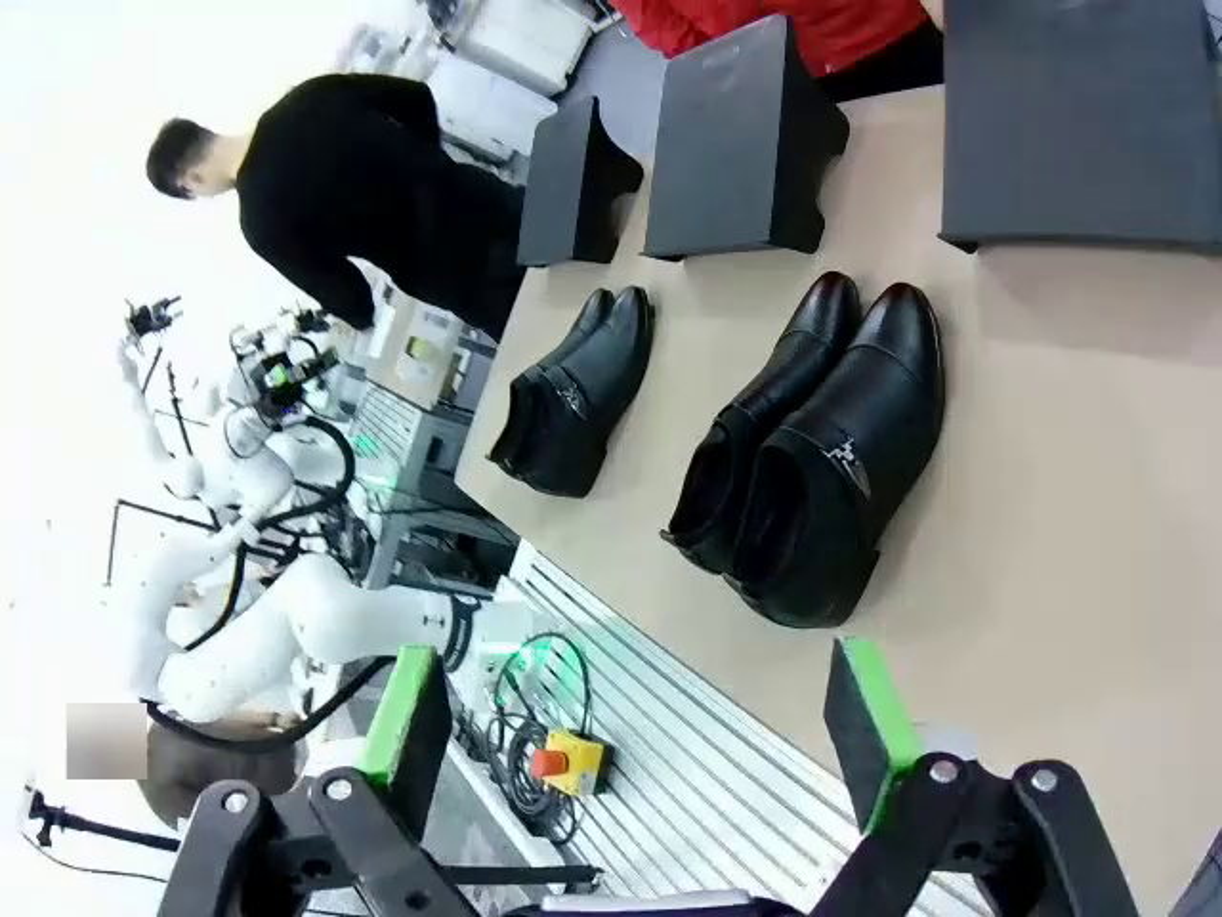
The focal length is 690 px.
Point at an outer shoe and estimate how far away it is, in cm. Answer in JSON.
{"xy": [587, 390], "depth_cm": 80.1}
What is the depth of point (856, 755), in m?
0.115
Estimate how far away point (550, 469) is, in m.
0.810
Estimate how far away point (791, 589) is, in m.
0.456
